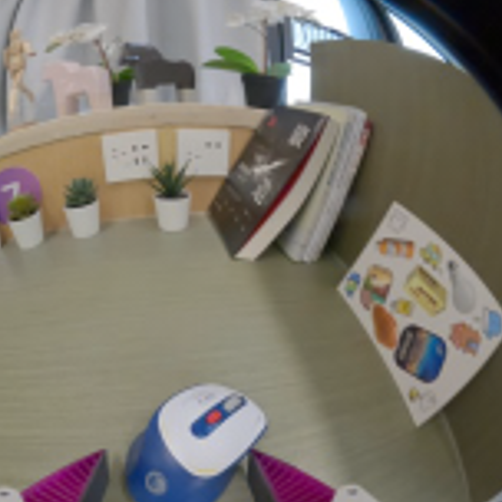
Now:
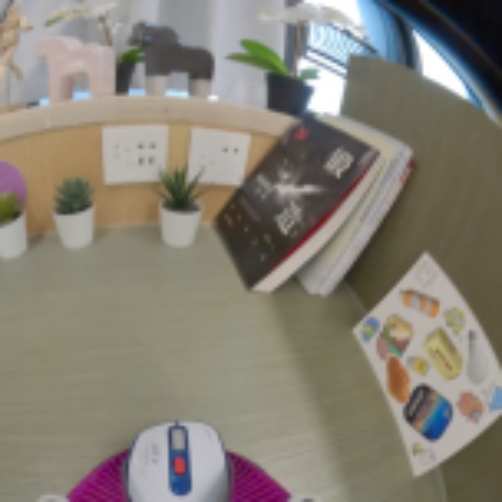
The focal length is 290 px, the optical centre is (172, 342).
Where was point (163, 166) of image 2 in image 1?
[155, 164]
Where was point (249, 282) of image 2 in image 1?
[233, 252]
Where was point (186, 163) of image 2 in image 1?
[174, 159]
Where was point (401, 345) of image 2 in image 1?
[383, 291]
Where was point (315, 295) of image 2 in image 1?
[300, 262]
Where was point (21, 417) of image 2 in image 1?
[23, 357]
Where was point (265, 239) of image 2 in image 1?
[245, 213]
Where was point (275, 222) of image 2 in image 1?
[252, 197]
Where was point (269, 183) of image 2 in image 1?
[248, 168]
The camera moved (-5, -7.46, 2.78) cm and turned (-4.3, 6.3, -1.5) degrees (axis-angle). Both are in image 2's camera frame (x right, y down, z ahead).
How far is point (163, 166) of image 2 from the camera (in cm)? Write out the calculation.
In image 1: (155, 164)
Lens distortion: too large to triangulate
Estimated depth: about 35.3 cm
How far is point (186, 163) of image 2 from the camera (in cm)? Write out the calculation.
In image 1: (174, 159)
Lens distortion: too large to triangulate
Estimated depth: about 35.5 cm
